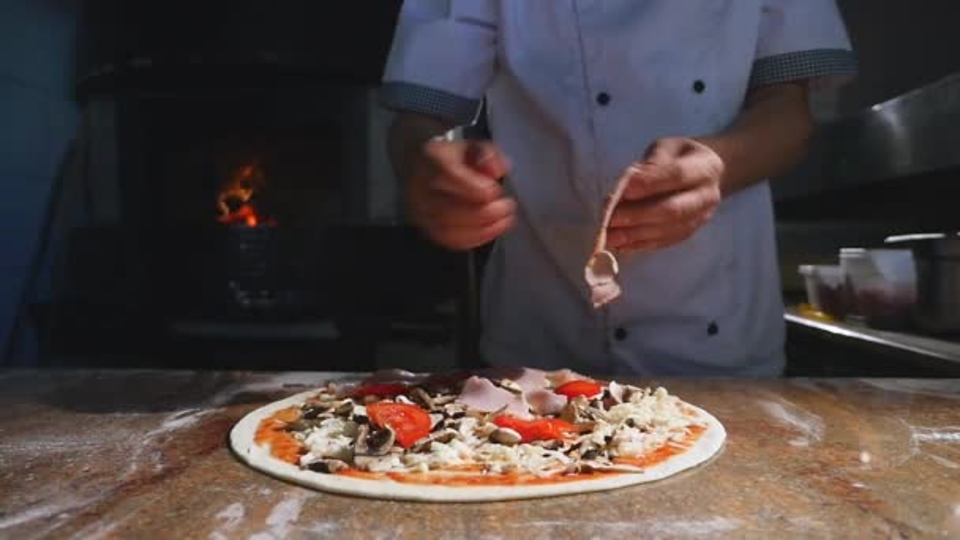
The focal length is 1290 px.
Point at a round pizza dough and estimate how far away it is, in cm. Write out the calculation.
Position in the image: (453, 495)
Edge pixels: (236, 452), (709, 457)
Span in pixels = √((709 - 236)² + (457 - 452)²) = 473 px
Actual span ≈ 33.4 cm
Depth = focal length × actual span / span in pixels = 1290 × 33.4 / 473 = 91.1 cm
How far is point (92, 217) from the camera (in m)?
1.847
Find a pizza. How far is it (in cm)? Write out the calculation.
Position in the image: (477, 435)
Edge pixels: (231, 439), (723, 435)
Span in pixels = √((723 - 231)² + (439 - 435)²) = 492 px
Actual span ≈ 37.0 cm
Depth = focal length × actual span / span in pixels = 1290 × 37.0 / 492 = 97.0 cm
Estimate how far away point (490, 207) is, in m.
1.046
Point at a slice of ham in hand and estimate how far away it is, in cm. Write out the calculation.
Position in the image: (603, 258)
Edge pixels: (597, 307), (626, 174)
Span in pixels = √((626 - 597)² + (307 - 174)²) = 136 px
Actual span ≈ 10.9 cm
Depth = focal length × actual span / span in pixels = 1290 × 10.9 / 136 = 103.4 cm
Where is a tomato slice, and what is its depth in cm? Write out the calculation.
Position in the image: (536, 428)
Edge pixels: (493, 422), (573, 431)
Span in pixels = √((573 - 493)² + (431 - 422)²) = 81 px
Actual span ≈ 6.1 cm
Depth = focal length × actual span / span in pixels = 1290 × 6.1 / 81 = 97.1 cm
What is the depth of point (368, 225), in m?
1.737
